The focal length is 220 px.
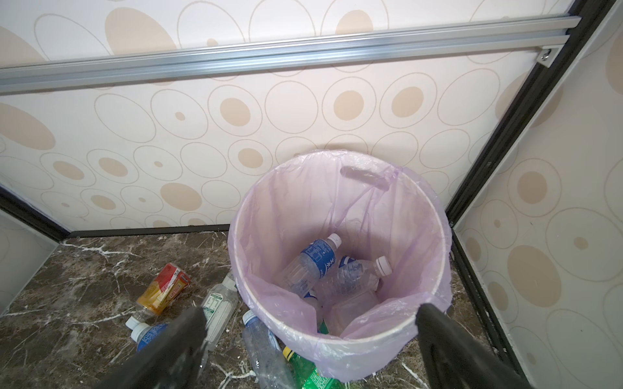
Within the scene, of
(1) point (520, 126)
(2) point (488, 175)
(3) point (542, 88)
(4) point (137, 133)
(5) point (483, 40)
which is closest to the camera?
(5) point (483, 40)

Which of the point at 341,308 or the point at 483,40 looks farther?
the point at 341,308

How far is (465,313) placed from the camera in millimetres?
467

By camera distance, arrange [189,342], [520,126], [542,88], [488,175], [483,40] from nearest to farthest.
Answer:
1. [189,342]
2. [483,40]
3. [542,88]
4. [520,126]
5. [488,175]

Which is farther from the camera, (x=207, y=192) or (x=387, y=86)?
(x=207, y=192)

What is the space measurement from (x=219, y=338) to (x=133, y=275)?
0.310 metres

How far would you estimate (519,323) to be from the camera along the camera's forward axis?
45.2cm

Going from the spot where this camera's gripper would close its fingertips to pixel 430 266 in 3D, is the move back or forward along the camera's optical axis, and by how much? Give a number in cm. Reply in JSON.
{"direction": "forward", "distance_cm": 14.5}

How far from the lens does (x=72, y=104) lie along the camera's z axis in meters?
0.415

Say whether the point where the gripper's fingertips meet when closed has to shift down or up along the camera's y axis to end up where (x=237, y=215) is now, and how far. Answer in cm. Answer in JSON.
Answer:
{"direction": "up", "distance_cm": 2.2}

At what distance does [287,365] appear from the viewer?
0.400 metres

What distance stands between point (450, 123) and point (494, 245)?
0.292 meters

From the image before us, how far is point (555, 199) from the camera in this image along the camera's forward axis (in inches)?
14.68

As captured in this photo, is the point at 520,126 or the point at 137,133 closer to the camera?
the point at 520,126

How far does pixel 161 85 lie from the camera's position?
39.4 centimetres

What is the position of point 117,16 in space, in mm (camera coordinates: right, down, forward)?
(-284, -242, 319)

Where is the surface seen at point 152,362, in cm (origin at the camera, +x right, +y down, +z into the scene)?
(-4.9, 4.9, 6.7)

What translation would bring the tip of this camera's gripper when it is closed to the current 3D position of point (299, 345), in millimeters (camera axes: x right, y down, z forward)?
(-10, 84, 110)

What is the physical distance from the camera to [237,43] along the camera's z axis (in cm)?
34.4

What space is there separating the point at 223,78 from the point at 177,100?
0.105 meters

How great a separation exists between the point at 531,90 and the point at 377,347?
0.472 metres

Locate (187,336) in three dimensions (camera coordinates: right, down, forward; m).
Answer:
(-0.048, 0.052, 0.084)

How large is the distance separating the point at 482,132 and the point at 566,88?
12.7 cm

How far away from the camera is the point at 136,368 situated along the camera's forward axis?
0.064 metres

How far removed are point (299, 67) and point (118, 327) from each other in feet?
2.129

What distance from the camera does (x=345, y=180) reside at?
0.403 metres

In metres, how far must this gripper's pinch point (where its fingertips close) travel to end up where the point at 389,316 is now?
0.145
